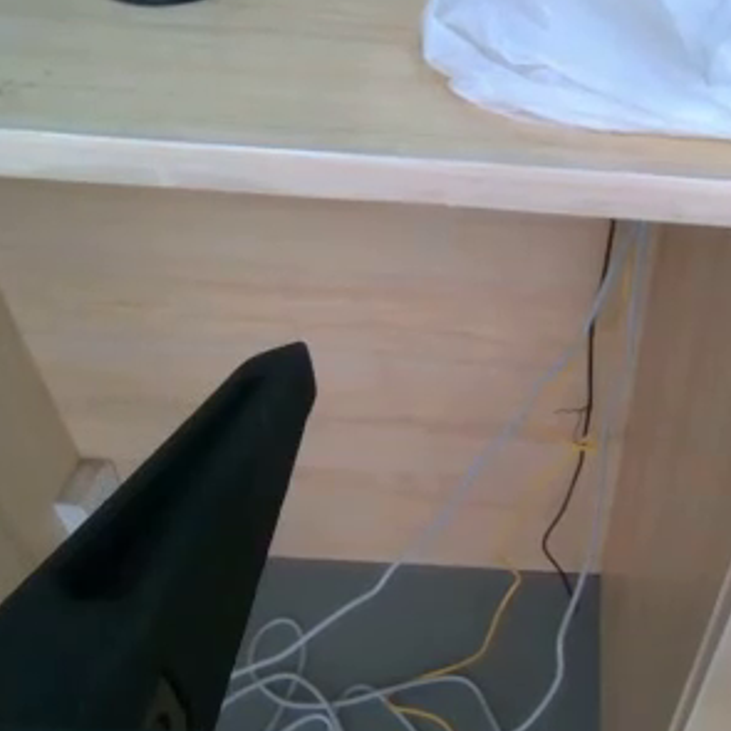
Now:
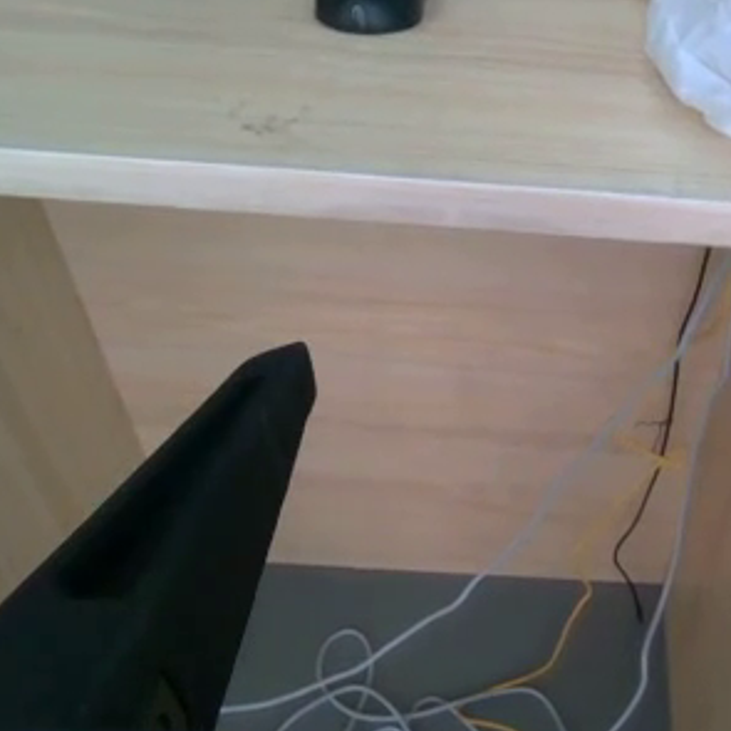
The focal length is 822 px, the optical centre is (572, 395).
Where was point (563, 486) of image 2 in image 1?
[490, 475]
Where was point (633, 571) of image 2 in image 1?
[563, 560]
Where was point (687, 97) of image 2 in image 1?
[432, 62]
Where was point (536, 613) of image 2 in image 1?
[465, 602]
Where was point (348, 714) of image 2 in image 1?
[276, 702]
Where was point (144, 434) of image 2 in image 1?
[75, 429]
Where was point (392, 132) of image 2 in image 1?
[122, 95]
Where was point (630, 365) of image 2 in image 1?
[545, 352]
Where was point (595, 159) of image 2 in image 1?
[321, 121]
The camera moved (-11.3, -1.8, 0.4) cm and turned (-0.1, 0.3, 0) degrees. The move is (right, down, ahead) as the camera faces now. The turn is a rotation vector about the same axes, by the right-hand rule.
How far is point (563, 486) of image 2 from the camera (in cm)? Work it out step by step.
Match in image 1: (490, 475)
Lens distortion: small
Without the rotation = (490, 475) rotated by (0.1, -0.3, 0) degrees = (486, 474)
Parallax in x = 486 − 563 = -77 px
Pixels from centre = 486 − 572 = -86 px
Depth = (focal length × move right − pixels from centre × move ahead) ÷ parallax = (822 × (-11.3) − (-86) × 0.4) ÷ (-77) = (-9288.6 − (-34.4)) ÷ (-77) = -9254.2 ÷ (-77) = 120.2 cm
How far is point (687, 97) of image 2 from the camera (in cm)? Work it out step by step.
Match in image 1: (432, 62)
Lens distortion: small
Without the rotation = (432, 62) rotated by (0.1, -0.3, 0) degrees = (427, 60)
Parallax in x = 427 − 687 = -260 px
Pixels from centre = 427 − 572 = -145 px
Depth = (focal length × move right − pixels from centre × move ahead) ÷ parallax = (822 × (-11.3) − (-145) × 0.4) ÷ (-260) = (-9288.6 − (-58)) ÷ (-260) = -9230.6 ÷ (-260) = 35.5 cm
